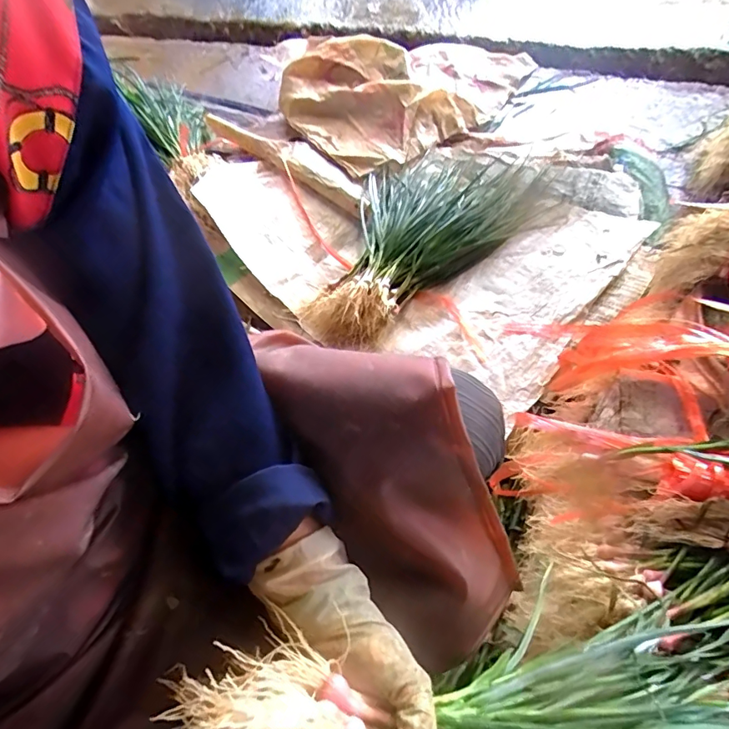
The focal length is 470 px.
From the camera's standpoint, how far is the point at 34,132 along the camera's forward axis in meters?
0.19

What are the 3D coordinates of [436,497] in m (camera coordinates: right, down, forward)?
(0.050, 0.092, 0.326)

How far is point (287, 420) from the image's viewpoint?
1.151 feet

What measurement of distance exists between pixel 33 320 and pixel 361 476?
21.9 cm

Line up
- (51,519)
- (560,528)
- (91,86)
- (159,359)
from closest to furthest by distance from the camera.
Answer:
(91,86) < (51,519) < (159,359) < (560,528)

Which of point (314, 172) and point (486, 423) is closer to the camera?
point (486, 423)

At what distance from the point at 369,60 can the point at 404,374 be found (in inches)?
43.71

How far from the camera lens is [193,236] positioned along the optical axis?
300 mm

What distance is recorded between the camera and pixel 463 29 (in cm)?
151.0

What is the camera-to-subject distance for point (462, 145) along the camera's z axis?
3.785 feet

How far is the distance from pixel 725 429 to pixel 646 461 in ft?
0.30

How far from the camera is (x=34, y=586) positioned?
227mm

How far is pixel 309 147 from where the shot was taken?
1.09 m

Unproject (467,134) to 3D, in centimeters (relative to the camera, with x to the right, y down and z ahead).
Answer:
(25.8, -57.6, 117.9)

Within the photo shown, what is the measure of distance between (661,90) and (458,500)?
1727 mm

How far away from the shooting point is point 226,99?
1.41m

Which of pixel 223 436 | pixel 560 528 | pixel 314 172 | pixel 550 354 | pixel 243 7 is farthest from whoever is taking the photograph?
pixel 243 7

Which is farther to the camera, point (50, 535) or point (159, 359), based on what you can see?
point (159, 359)

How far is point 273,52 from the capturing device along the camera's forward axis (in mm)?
1274

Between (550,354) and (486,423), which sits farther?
(550,354)

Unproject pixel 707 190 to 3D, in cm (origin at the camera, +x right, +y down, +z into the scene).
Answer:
(87.4, -44.3, 119.8)

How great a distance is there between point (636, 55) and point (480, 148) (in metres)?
0.79

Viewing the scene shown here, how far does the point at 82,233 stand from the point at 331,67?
1.11 m
